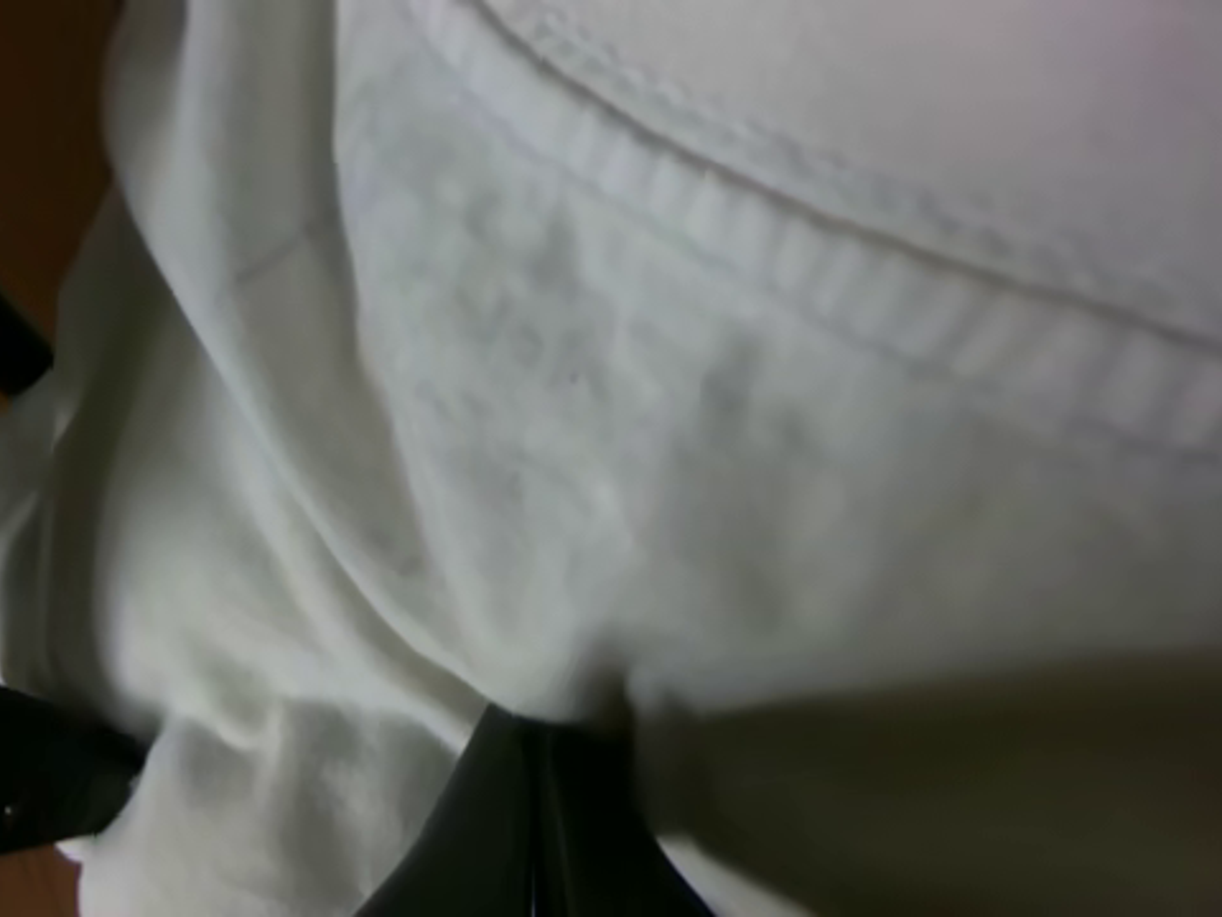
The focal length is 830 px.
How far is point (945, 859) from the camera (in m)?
0.085
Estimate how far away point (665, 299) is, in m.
0.099
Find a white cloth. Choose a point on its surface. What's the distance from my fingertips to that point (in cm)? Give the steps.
Where the fingertips would meet: pixel (533, 758), depth ≈ 9.5 cm
White cloth: pixel (533, 419), depth ≈ 10.6 cm
Forward = object depth − fingertip depth = 10.6 − 9.5 = 1.1 cm
Right of the fingertips ≈ 0.0 cm
Down from the fingertips ≈ -3.9 cm
Straight-line distance = √(forward² + right² + down²) = √(1.1² + 0.0² + (-3.9)²) = 4.1 cm
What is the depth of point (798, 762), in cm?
9.2
